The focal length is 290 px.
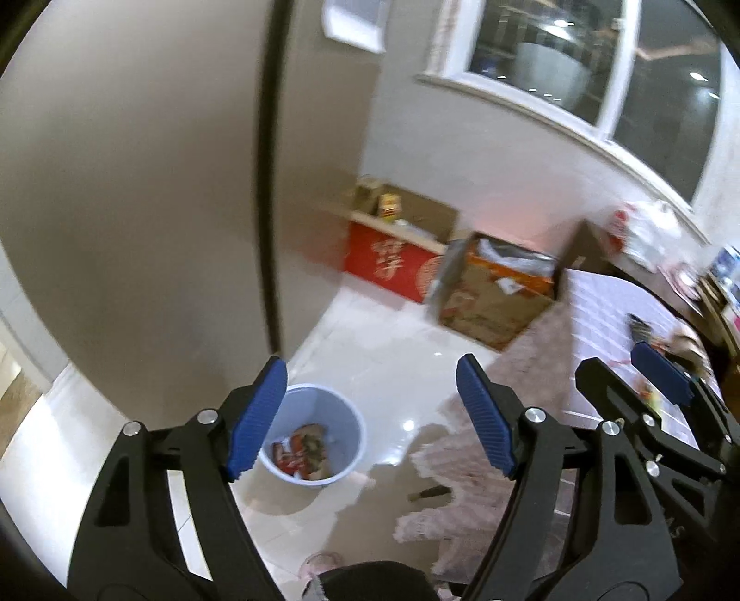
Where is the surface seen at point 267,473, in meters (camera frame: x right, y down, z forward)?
(-0.293, 0.529, 0.641)

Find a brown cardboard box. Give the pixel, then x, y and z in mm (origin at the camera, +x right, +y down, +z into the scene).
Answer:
(495, 296), at (472, 42, 1021)

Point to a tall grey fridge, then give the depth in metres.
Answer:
(139, 185), 0.235 metres

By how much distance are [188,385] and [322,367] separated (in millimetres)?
540

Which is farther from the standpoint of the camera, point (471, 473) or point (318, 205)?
point (318, 205)

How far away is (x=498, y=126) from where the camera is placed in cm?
91.6

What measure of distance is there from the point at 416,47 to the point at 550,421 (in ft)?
4.168

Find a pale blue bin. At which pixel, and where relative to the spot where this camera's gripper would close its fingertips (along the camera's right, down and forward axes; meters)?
(334, 413), offset (-0.093, 0.285, 0.534)

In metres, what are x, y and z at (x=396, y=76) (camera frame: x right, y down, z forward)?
(0.103, -0.864, 0.952)

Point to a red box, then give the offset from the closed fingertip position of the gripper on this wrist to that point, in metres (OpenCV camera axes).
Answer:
(393, 264), offset (0.093, -0.125, 1.077)

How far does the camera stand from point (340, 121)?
2.002 ft

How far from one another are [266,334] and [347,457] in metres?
0.391

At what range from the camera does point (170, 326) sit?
375mm

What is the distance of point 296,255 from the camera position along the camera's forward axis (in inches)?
27.78

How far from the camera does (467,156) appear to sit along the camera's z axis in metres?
1.040

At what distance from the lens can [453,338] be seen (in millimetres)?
1170

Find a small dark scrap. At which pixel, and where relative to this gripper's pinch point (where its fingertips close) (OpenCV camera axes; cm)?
(428,493), offset (16.0, 55.1, 50.6)

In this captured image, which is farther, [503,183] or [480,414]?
[503,183]

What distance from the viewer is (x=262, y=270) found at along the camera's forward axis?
0.670m

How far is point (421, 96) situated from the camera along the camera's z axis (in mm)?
970

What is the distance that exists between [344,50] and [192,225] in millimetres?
478

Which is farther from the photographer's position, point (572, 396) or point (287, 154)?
point (287, 154)
